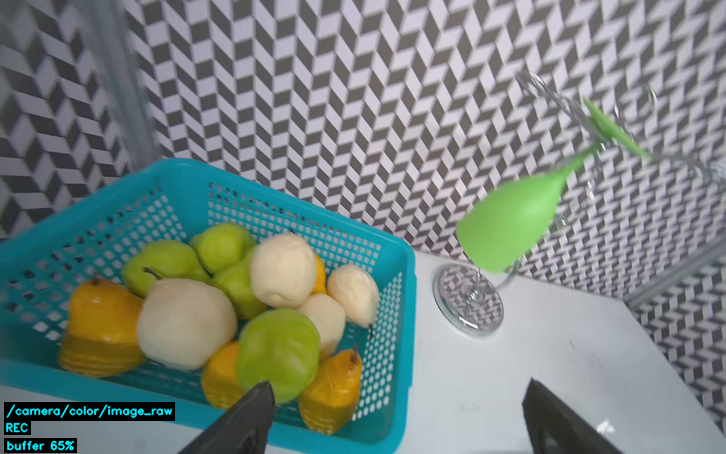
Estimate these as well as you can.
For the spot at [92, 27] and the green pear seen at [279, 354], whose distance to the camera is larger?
spot at [92, 27]
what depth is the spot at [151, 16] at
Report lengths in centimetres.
30.5
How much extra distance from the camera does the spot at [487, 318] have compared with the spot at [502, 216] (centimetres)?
20.1
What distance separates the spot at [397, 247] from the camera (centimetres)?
38.5
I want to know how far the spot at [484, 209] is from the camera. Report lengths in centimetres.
29.5
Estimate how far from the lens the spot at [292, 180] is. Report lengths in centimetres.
45.8
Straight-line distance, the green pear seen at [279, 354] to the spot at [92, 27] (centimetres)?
40.6
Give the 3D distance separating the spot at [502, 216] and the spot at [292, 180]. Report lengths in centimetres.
34.7
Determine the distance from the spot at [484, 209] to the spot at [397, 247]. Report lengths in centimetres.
13.8
